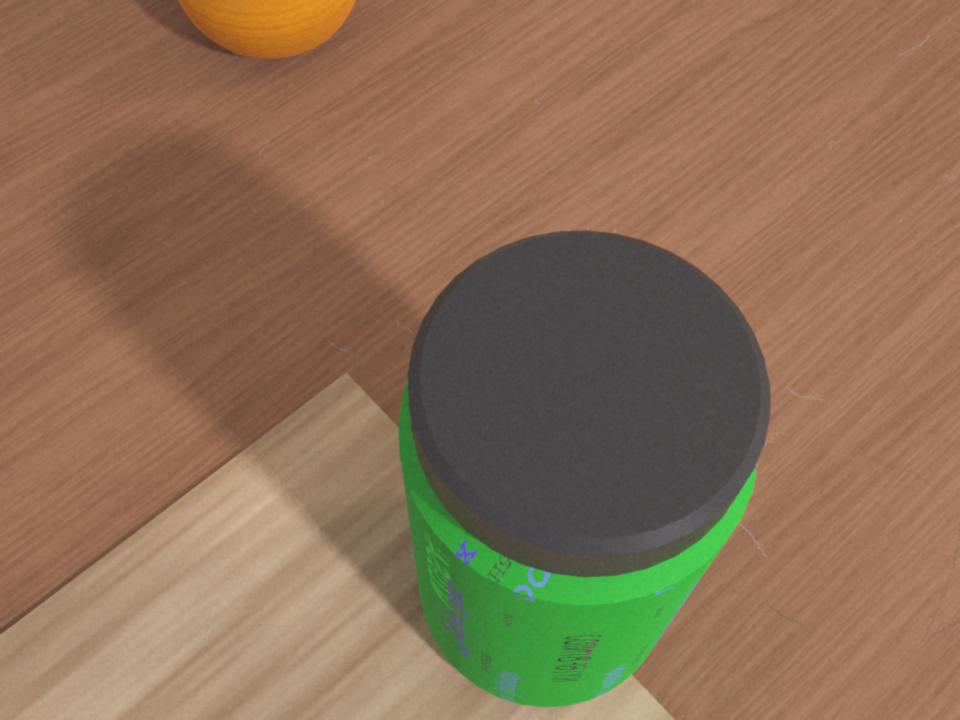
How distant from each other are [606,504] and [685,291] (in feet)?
0.130

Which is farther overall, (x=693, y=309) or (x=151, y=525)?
(x=151, y=525)

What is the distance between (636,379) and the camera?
167mm

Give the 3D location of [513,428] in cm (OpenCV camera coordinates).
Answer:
(0.5, 1.0, 16.3)

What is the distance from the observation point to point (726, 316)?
172mm

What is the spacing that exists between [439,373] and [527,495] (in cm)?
2.4

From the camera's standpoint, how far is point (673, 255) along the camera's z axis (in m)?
0.179

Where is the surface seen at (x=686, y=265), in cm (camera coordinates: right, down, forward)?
(3.4, -1.6, 17.7)

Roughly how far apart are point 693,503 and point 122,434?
18.6 cm

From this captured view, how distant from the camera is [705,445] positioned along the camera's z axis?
0.162 metres

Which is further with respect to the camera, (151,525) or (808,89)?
(808,89)

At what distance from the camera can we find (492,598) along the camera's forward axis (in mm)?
181

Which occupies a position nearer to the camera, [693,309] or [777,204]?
[693,309]

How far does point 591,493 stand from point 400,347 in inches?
6.07

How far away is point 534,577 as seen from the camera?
0.170 m

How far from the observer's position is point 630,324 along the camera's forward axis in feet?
0.562

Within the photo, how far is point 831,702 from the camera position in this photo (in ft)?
0.855
